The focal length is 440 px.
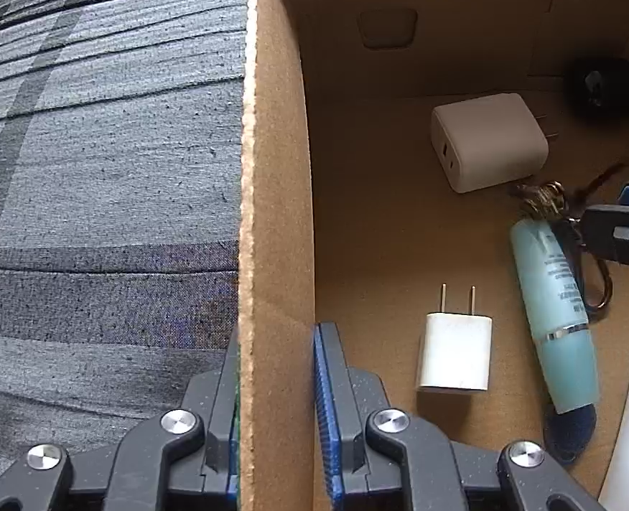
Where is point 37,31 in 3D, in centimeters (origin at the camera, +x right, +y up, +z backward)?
(-24.1, 19.4, -29.6)

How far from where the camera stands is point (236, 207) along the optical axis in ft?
0.710

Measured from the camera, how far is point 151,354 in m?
0.190

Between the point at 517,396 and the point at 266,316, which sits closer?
the point at 266,316

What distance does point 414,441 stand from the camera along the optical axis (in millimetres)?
77

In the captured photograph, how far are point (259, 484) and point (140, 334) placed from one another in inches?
5.47

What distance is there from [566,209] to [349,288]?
11.0cm

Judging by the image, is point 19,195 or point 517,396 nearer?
point 517,396

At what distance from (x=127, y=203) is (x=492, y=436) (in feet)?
0.697

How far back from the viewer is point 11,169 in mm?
239

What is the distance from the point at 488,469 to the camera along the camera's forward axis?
0.240ft

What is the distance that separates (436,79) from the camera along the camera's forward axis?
0.223 m

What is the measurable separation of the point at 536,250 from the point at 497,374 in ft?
0.183

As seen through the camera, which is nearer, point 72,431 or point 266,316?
point 266,316

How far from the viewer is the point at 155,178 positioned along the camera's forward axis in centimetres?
22.7

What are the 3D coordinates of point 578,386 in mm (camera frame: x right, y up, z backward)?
(107, -54, -151)

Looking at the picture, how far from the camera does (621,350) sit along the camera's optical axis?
0.170 m

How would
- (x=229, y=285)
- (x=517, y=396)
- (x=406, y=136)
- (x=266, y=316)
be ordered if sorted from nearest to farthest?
(x=266, y=316), (x=517, y=396), (x=229, y=285), (x=406, y=136)

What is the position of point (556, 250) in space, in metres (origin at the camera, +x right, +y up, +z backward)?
(0.106, 0.001, -0.173)

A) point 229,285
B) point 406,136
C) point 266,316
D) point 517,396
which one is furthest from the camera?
point 406,136

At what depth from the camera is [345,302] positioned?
7.63 inches

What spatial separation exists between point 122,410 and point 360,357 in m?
0.110

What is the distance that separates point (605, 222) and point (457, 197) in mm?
80
